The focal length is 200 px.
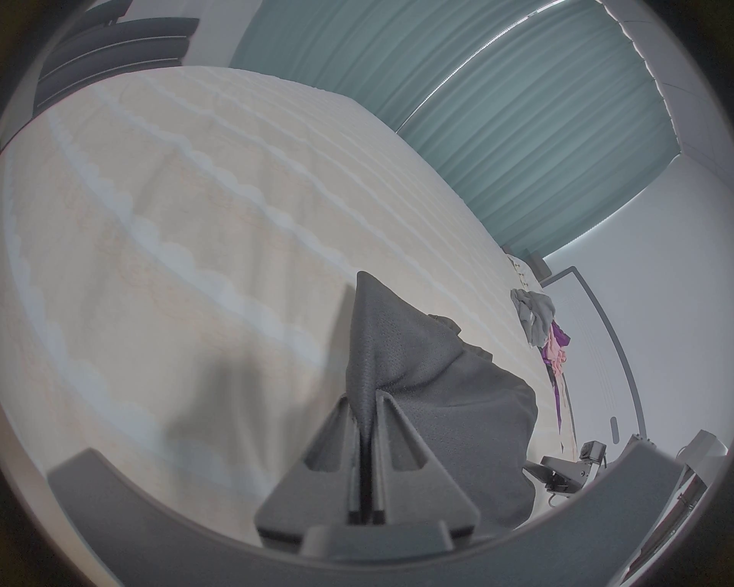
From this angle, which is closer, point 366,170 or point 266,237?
point 266,237

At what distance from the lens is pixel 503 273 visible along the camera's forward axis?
2.431ft

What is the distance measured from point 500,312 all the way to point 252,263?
1.615ft

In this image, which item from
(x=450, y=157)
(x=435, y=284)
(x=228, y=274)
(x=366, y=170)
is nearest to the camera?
(x=228, y=274)

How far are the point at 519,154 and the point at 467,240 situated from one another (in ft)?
4.249

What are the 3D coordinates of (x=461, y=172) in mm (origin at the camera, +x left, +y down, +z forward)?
(-720, -916, 1267)

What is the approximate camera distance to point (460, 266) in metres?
0.352

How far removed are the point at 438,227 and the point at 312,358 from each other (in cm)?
36.8

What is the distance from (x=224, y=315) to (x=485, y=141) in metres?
1.724

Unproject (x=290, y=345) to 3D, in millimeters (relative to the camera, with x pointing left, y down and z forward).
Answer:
(42, 29, 106)

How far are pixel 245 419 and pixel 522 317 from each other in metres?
0.739

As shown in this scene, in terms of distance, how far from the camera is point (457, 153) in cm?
117.5

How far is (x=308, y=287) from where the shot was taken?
0.430ft

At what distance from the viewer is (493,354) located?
0.277 m

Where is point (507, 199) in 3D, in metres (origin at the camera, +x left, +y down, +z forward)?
(-1.142, -0.760, 1.298)

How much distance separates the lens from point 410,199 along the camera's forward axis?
35.5 centimetres

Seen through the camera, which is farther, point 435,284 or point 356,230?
point 435,284

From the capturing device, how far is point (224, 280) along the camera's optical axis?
3.75 inches

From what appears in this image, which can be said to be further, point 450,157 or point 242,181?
point 450,157

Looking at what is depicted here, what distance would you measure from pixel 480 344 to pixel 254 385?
282 millimetres

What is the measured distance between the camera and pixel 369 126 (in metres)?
0.569

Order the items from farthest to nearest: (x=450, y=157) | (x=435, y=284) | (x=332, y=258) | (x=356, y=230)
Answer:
(x=450, y=157) > (x=435, y=284) > (x=356, y=230) > (x=332, y=258)

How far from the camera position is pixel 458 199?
3.310 feet
